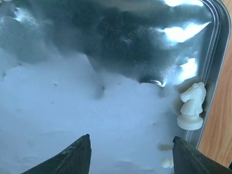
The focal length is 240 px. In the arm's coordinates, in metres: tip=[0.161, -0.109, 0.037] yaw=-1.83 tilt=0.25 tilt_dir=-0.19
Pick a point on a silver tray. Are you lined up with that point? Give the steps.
Silver tray: pixel (218, 40)
Spot straight below the gripper: (132, 112)
Error right in the picture ≈ 0.051 m
Error up in the picture ≈ 0.055 m
Picture right, in the arm's axes = (cos(yaw), sin(yaw)) = (cos(-1.83), sin(-1.83)) = (-0.256, -0.967)
Picture up, in the arm's axes = (-sin(yaw), cos(yaw)) = (0.967, -0.256)
Move = error right × picture right + error up × picture up = 0.051 × (-0.256, -0.967) + 0.055 × (0.967, -0.256) = (0.040, -0.063) m
Goal = tip + move = (0.161, -0.109) + (0.040, -0.063) = (0.201, -0.172) m
Length of the move = √(0.040² + (-0.063)²) = 0.075 m
Lined up (within 0.02 m)? 0.075 ≥ 0.02, so no
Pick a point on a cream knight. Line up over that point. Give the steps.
Cream knight: pixel (191, 106)
Spot straight below the gripper: (132, 112)
Error right in the picture ≈ 0.040 m
Error up in the picture ≈ 0.012 m
Picture right, in the arm's axes = (cos(yaw), sin(yaw)) = (cos(-1.83), sin(-1.83)) = (-0.256, -0.967)
Picture up, in the arm's axes = (-sin(yaw), cos(yaw)) = (0.967, -0.256)
Move = error right × picture right + error up × picture up = 0.040 × (-0.256, -0.967) + 0.012 × (0.967, -0.256) = (0.001, -0.042) m
Goal = tip + move = (0.161, -0.109) + (0.001, -0.042) = (0.162, -0.151) m
Length of the move = √(0.001² + (-0.042)²) = 0.042 m
Lined up before moving (within 0.02 m)? 0.042 ≥ 0.02, so no
